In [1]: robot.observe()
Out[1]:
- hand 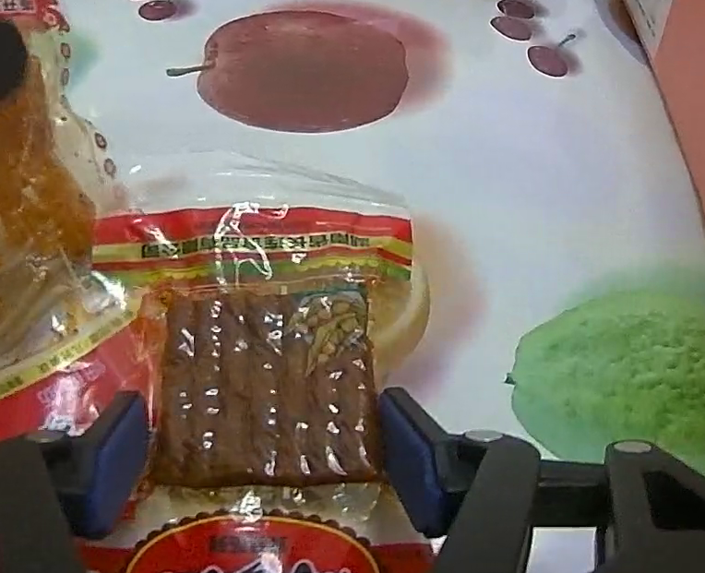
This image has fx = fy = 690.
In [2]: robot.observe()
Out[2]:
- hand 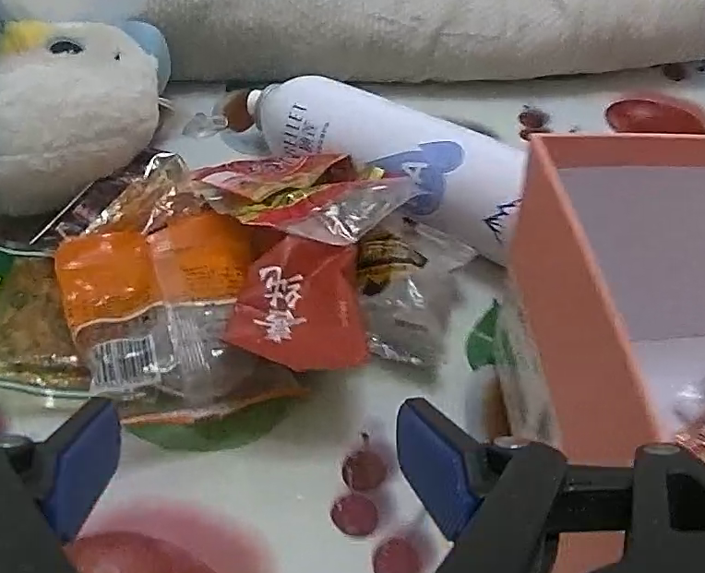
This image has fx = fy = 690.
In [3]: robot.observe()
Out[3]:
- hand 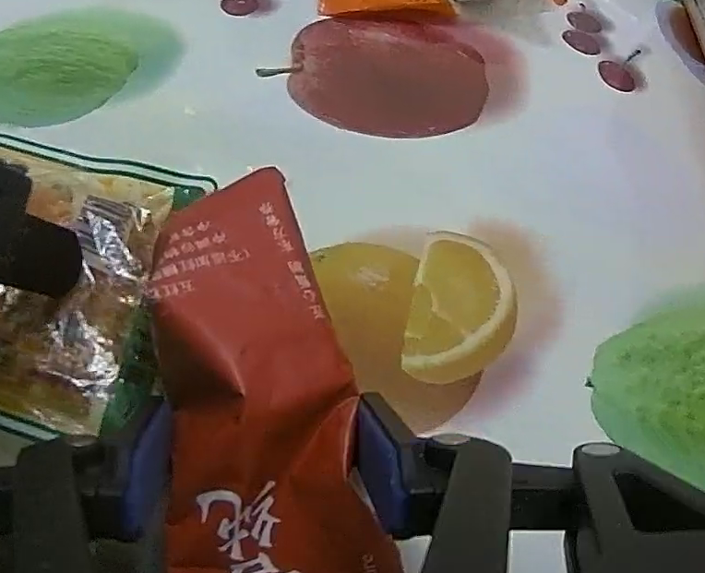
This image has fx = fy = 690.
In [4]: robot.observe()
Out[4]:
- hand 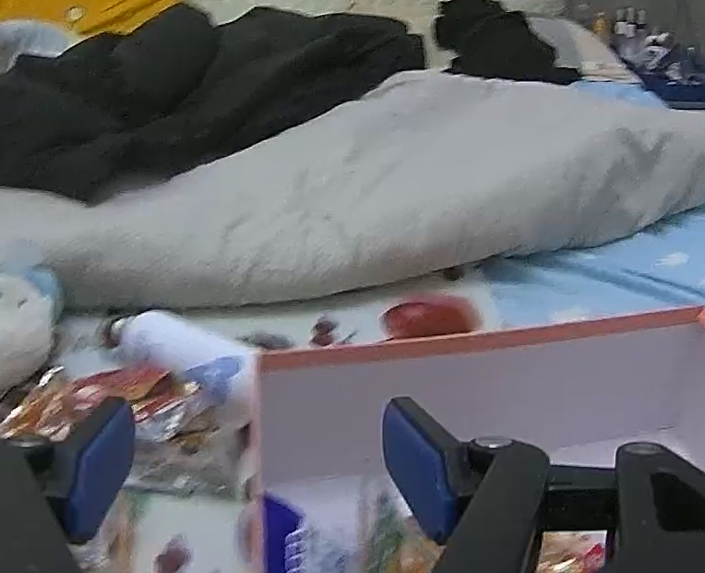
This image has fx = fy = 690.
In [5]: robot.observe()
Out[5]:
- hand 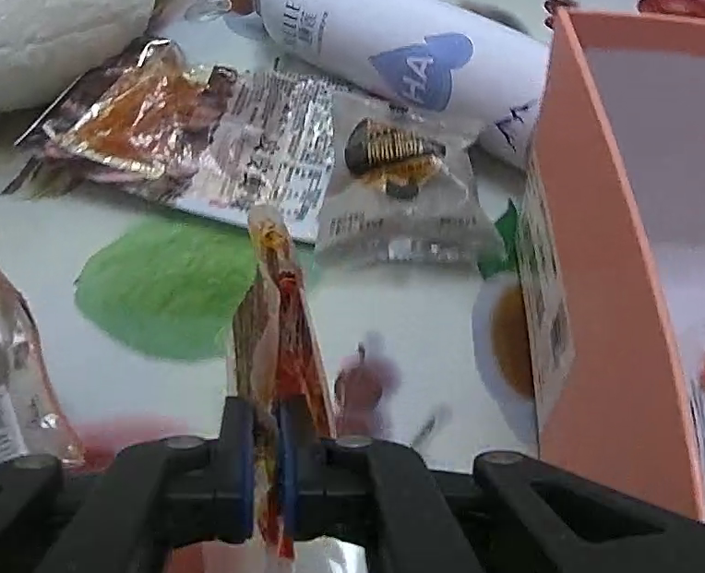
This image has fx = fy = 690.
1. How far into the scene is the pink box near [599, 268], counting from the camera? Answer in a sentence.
It's roughly 6.8 inches from the lens.
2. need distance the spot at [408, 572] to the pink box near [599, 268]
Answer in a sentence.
That's roughly 5.0 inches.
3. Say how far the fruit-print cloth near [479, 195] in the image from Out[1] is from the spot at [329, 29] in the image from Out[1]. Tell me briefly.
Looks like 4.3 inches.
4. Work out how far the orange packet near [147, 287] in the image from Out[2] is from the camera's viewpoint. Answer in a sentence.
I'd estimate 11.8 inches.
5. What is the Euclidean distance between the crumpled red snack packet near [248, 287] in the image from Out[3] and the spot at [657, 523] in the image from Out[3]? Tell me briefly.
Approximately 3.8 inches.
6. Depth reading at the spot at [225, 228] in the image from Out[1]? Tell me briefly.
6.7 inches or so.
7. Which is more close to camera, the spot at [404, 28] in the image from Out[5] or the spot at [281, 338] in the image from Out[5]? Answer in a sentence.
The spot at [281, 338] in the image from Out[5] sits closer.
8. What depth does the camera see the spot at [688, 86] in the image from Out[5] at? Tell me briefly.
Somewhere near 8.6 inches.
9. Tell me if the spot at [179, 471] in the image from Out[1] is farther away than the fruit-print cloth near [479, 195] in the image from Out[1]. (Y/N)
N.
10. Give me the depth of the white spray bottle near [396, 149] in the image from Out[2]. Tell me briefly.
13.9 inches or so.
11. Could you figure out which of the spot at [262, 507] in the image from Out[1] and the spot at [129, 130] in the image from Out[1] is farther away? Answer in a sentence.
The spot at [129, 130] in the image from Out[1] lies farther out.
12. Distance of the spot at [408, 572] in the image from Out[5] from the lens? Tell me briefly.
About 2.6 inches from the camera.
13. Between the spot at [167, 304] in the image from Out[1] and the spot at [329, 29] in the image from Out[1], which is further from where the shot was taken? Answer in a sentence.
The farther one is the spot at [329, 29] in the image from Out[1].
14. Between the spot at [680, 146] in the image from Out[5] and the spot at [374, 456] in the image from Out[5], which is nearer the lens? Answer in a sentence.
The nearer one is the spot at [374, 456] in the image from Out[5].
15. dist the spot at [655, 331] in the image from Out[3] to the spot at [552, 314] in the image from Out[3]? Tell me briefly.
Looks like 1.5 inches.
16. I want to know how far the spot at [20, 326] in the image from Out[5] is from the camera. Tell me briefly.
Approximately 7.7 inches.
